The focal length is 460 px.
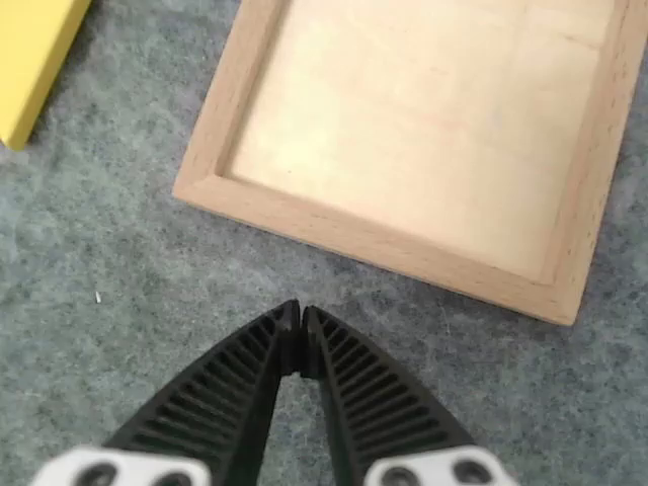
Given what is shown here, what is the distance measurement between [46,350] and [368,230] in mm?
99

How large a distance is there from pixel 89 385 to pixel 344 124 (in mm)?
106

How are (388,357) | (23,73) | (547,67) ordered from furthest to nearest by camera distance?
(547,67)
(23,73)
(388,357)

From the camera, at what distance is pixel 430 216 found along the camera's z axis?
14.0 centimetres

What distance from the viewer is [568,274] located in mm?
139

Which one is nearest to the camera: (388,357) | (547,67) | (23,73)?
(388,357)

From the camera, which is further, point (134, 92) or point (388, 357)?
point (134, 92)

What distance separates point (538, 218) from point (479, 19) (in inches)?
2.57

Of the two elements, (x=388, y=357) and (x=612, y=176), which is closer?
(x=388, y=357)

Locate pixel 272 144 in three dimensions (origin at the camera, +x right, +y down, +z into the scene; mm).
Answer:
(-18, -30, 137)

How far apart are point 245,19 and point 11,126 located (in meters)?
0.07

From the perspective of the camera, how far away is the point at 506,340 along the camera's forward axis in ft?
0.46

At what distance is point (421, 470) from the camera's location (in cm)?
7.2

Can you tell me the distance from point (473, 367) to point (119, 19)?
150 millimetres

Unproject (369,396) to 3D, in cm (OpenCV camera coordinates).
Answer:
(0.7, 3.2, 9.5)

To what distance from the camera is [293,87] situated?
140 millimetres

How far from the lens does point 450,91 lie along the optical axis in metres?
0.14

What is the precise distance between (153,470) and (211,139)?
90 mm

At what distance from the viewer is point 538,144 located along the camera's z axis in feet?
0.48

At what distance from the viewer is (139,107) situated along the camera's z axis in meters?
0.14

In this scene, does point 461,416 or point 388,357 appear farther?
point 461,416

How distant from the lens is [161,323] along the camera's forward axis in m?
0.13

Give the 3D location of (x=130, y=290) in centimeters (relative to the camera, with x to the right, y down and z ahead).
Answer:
(-5.9, 1.4, 13.3)
